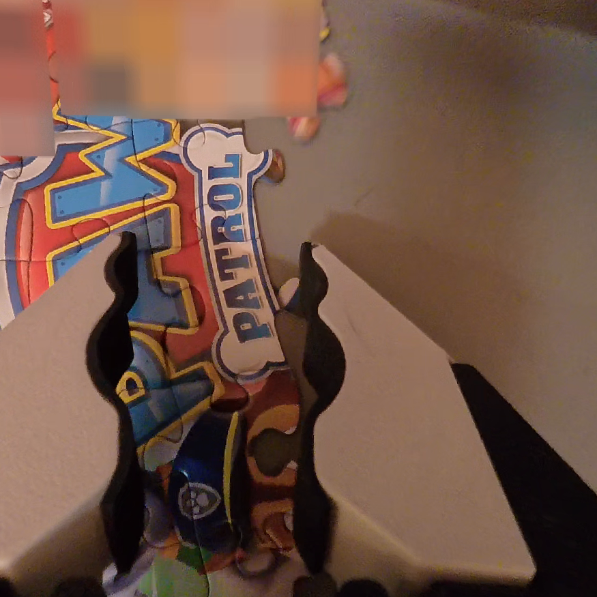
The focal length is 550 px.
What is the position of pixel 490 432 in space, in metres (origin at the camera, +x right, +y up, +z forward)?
(0.027, -0.020, 0.085)

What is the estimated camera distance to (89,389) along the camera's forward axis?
0.273ft

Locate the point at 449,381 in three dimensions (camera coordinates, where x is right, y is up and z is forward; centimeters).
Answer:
(2.4, -1.4, 9.4)

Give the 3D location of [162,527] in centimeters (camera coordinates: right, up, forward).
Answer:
(-3.6, -5.9, 13.6)

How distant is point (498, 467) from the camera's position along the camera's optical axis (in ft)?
0.261

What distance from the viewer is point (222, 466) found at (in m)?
0.144

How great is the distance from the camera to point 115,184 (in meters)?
0.152

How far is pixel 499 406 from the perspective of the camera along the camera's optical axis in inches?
3.53

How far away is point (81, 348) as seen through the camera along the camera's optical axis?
3.59 inches

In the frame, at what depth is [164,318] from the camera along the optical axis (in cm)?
14.8

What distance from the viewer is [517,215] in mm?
189

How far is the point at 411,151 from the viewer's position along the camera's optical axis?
0.183m

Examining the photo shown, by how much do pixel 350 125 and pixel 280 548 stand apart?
0.417 feet
